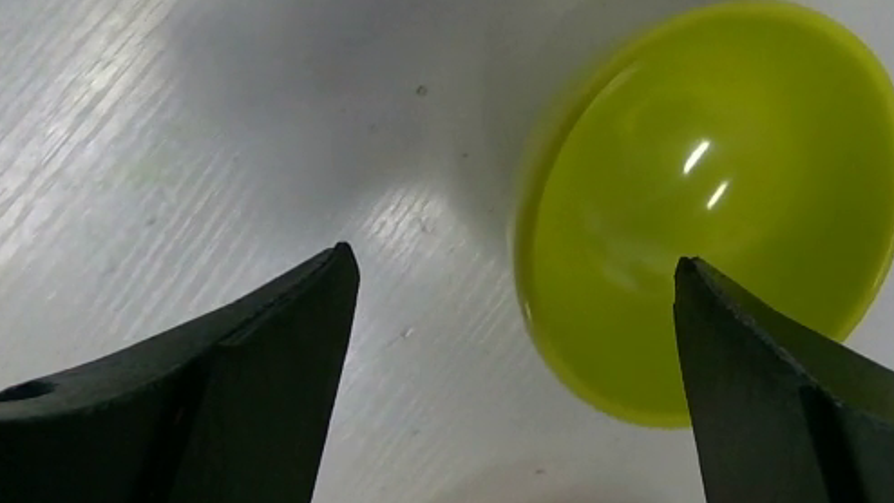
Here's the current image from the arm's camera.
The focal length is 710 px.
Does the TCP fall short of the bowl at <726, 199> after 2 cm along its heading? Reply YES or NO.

YES

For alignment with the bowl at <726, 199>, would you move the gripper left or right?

right

